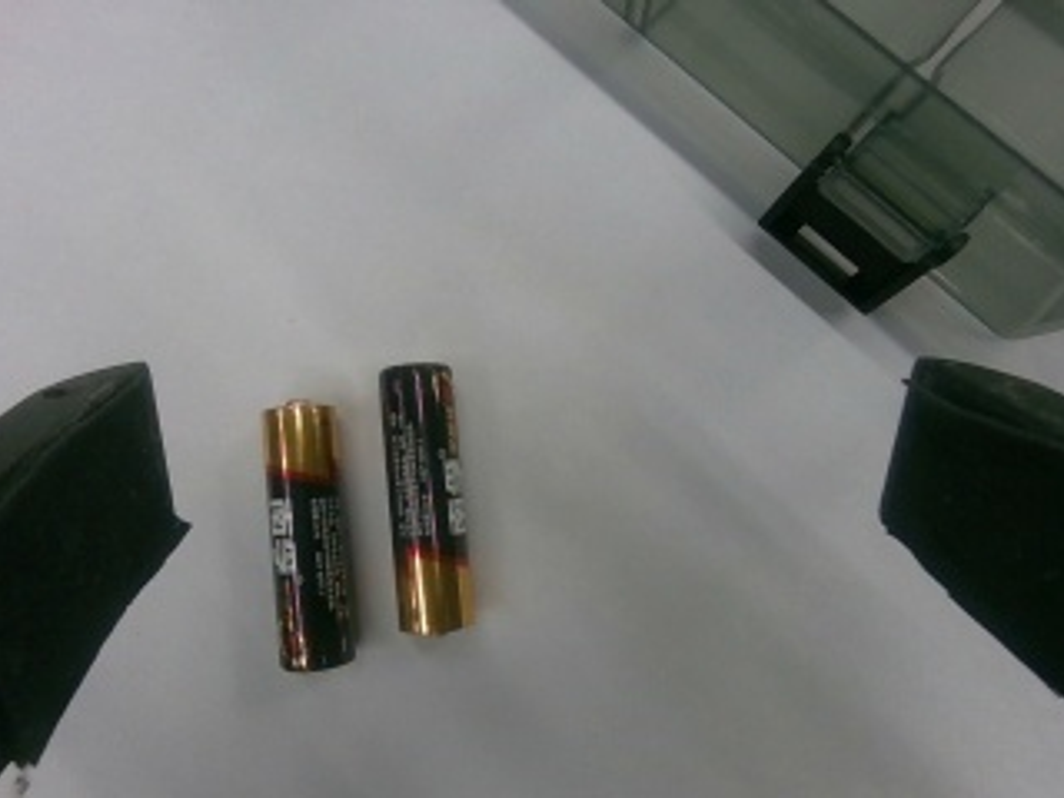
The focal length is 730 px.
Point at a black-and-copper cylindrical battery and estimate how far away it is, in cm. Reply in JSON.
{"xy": [304, 510], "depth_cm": 13.3}
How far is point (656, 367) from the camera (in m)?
0.143
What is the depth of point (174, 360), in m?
0.151
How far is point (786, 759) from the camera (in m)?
0.134
